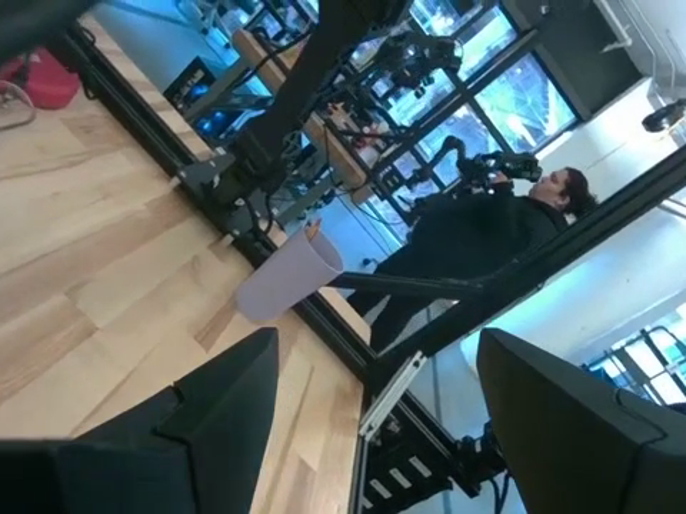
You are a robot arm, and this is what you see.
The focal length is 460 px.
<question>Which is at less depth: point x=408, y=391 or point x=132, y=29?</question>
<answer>Point x=408, y=391 is nearer.</answer>
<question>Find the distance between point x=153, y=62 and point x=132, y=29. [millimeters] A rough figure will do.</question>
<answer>I'd say 337 mm.</answer>
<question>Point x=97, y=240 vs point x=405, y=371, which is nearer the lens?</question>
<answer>It looks like point x=97, y=240 is nearer.</answer>
